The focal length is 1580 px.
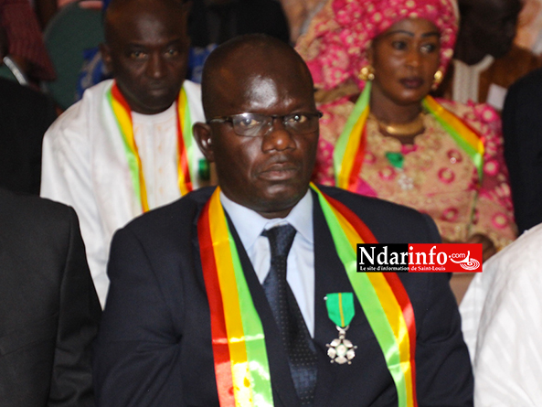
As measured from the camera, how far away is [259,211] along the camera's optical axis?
455 cm

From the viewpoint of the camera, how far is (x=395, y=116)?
23.3 feet

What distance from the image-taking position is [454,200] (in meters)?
6.82

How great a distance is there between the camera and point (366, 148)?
6.90 metres

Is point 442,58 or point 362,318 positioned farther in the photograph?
point 442,58

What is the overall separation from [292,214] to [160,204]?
1.99 metres

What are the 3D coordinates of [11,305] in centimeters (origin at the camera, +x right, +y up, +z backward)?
(-65, -26, -395)

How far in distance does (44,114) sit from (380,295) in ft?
8.26

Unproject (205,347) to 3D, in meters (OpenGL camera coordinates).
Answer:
(-0.17, -0.37, -4.09)

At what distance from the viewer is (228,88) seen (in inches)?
175

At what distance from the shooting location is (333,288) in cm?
433

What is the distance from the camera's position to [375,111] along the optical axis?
7.15 metres

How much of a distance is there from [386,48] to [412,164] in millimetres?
525

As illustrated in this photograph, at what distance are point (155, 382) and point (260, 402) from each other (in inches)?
10.7

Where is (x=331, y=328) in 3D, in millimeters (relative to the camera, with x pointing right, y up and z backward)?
(160, -333, -4187)

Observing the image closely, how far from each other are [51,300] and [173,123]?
8.42 ft

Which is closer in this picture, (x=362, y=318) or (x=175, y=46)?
(x=362, y=318)

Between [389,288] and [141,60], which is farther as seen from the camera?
[141,60]

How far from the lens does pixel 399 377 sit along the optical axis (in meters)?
4.14

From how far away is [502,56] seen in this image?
885cm

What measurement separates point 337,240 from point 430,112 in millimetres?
2835
